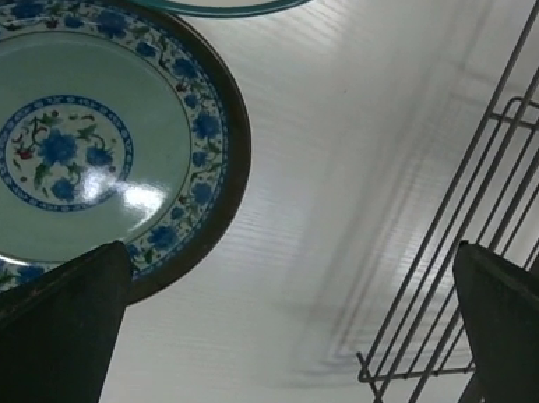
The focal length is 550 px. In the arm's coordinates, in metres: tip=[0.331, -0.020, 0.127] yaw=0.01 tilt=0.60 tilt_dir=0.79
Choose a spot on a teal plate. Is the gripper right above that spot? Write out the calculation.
Teal plate: pixel (52, 120)
Going straight down, the gripper lands at: (181, 119)
Offset right in the image ~ -0.053 m
Offset up in the image ~ 0.008 m
Image right, in the arm's axes = (cos(yaw), sin(yaw)) = (cos(0.01), sin(0.01)) = (1.000, 0.010)
Image up, in the arm's axes = (-sin(yaw), cos(yaw)) = (-0.010, 1.000)
Move = offset right * image right + offset up * image up = -0.053 * (1.000, 0.010) + 0.008 * (-0.010, 1.000) = (-0.053, 0.007) m
Target = tip + move = (0.331, -0.020) + (-0.053, 0.007) = (0.278, -0.013) m
Distance to move = sqrt((-0.053)**2 + 0.007**2) = 0.053 m
Lined up (within 0.02 m)? 0.053 >= 0.02, so no
